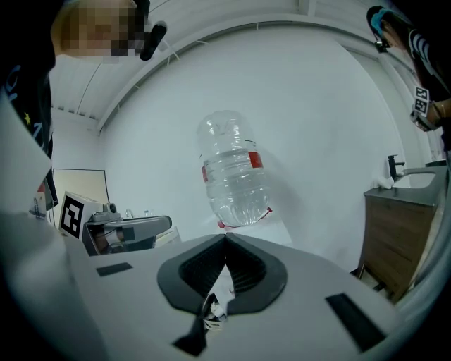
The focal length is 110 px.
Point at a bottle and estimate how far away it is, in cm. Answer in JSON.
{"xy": [234, 173], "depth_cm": 33.4}
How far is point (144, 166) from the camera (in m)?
0.799
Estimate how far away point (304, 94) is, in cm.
50.2
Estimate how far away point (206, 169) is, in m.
0.364
